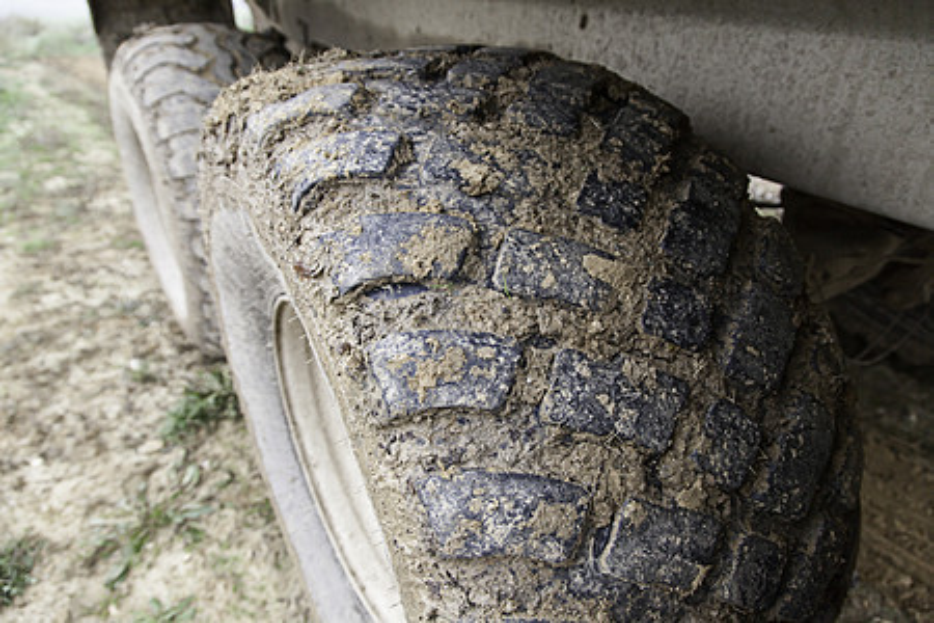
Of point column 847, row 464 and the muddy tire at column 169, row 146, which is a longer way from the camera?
the muddy tire at column 169, row 146
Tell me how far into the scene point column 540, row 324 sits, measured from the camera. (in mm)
1817mm
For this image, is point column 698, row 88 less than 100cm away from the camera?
no
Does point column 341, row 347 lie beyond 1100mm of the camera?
yes
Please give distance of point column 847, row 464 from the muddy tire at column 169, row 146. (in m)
2.278m
